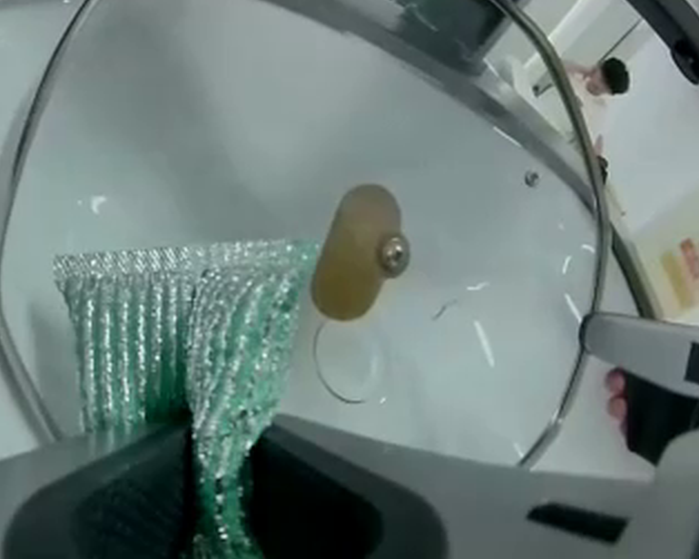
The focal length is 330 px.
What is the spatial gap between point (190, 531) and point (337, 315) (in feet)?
0.394

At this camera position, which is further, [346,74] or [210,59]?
[346,74]

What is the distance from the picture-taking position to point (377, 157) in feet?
0.596

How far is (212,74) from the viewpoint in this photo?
0.119m

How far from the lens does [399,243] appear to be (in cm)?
15.8

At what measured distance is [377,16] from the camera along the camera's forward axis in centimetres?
14.4

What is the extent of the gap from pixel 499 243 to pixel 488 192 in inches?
2.26

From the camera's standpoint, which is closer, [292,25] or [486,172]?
[292,25]

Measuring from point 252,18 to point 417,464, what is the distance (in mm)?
163

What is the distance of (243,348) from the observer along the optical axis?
92 mm

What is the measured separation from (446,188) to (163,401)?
0.204 metres

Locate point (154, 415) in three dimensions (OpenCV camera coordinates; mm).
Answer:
(-55, 43, 85)

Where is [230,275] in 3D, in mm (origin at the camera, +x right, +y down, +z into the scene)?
(-33, -1, 91)

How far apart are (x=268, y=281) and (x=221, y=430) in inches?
1.81

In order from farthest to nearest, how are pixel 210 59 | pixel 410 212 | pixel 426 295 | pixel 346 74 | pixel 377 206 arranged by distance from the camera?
pixel 426 295
pixel 410 212
pixel 377 206
pixel 346 74
pixel 210 59

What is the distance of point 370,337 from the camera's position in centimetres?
25.3

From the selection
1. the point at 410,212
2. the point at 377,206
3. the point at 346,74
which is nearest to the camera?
the point at 346,74

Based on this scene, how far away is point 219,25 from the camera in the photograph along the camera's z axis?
0.108m

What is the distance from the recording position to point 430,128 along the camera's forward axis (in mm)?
189

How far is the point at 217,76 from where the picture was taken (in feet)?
0.396

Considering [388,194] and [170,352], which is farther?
[388,194]

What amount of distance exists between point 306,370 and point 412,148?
148 millimetres

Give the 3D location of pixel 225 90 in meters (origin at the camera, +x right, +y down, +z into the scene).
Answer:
(-0.049, -0.084, 0.126)
